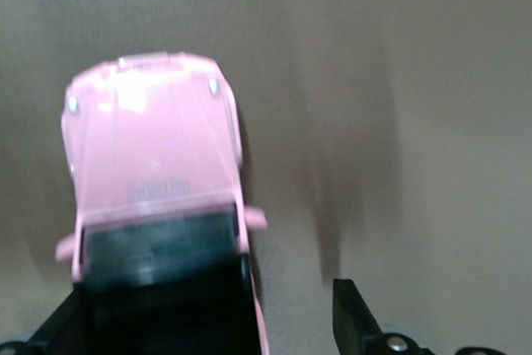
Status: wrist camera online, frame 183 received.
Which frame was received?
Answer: Frame 183
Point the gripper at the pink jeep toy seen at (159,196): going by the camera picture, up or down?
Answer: up
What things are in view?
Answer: A toy car, black gripper fingers, a grey surface
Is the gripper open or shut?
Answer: Open
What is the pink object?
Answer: It is a toy car with a dark windshield.
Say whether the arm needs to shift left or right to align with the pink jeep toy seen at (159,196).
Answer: left
